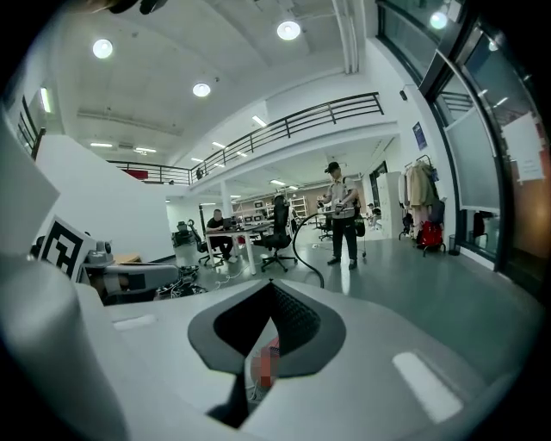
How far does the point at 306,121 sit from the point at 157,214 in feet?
15.843

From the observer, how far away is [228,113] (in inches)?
154.53

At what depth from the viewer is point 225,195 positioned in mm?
4199

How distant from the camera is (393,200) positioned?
2.441 m

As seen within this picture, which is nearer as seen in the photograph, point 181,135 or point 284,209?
point 284,209

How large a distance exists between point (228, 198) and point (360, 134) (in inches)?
162.31

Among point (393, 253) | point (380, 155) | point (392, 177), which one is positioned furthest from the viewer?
point (380, 155)

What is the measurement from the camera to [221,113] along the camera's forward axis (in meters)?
3.935

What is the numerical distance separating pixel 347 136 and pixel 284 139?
5.265ft

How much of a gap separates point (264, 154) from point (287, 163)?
0.704 m

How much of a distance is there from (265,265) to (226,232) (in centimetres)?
86.5

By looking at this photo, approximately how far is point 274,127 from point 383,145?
10.360 feet

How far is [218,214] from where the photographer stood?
2.599 meters

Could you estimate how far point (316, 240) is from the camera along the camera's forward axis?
394.4 centimetres

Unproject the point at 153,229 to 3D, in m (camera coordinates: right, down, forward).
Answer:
(-3.433, 0.368, 2.900)

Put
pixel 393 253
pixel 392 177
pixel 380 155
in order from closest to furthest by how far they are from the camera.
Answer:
pixel 393 253
pixel 392 177
pixel 380 155

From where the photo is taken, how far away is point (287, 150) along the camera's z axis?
10.060 feet

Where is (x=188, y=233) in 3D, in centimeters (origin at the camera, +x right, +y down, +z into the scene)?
(-407.2, 82.1, 551.7)

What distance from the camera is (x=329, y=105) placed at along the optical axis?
2.532m

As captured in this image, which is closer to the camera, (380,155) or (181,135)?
(380,155)

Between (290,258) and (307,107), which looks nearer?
(290,258)

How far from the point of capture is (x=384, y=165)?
3.520 meters

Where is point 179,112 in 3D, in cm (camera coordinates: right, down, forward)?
(-370.5, -406.1, 355.9)
